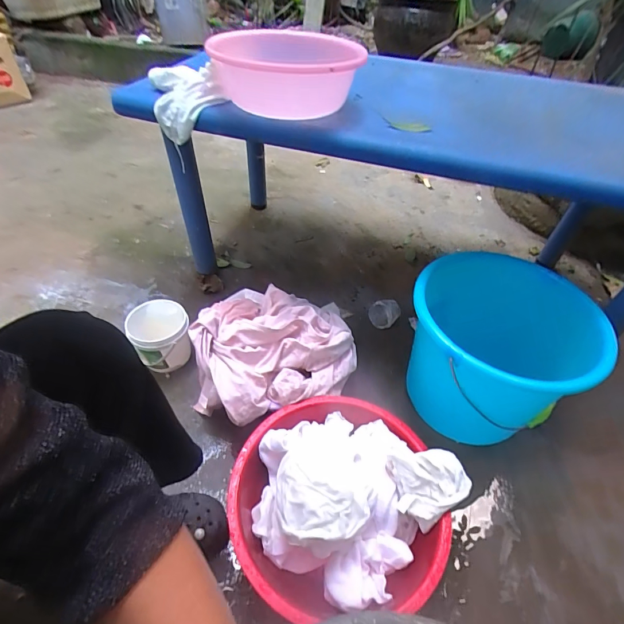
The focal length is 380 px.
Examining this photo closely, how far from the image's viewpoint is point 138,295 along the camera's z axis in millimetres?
1032

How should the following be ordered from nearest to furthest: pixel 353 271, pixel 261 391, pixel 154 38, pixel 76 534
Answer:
pixel 76 534 → pixel 261 391 → pixel 353 271 → pixel 154 38

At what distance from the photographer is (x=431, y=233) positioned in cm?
128.8

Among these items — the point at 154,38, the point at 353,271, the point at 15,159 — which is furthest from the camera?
the point at 154,38

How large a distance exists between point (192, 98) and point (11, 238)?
31.16 inches

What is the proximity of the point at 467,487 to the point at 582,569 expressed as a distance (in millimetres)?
267

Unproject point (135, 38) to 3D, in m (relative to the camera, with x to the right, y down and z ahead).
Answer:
(-1.031, -1.596, 2.189)

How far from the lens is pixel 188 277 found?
3.444 ft

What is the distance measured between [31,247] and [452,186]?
4.789ft

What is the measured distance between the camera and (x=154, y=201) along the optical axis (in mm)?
1309

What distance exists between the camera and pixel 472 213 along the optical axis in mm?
1331

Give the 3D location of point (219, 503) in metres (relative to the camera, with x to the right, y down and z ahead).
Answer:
(-0.165, 0.342, 0.672)

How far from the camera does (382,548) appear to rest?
58.0 centimetres

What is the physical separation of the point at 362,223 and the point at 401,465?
900mm

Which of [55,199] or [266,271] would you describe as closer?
[266,271]

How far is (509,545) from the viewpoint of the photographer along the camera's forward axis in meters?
0.629

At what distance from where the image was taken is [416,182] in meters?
1.565

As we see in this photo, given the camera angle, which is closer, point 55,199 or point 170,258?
point 170,258

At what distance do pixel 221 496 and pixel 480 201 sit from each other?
1257 millimetres

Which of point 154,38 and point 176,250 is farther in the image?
point 154,38

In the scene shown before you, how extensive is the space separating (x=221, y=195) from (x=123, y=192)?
0.341 m

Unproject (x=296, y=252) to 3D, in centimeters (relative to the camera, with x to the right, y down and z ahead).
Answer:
(-4.9, -19.2, 120.4)

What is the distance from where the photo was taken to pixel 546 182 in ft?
1.886
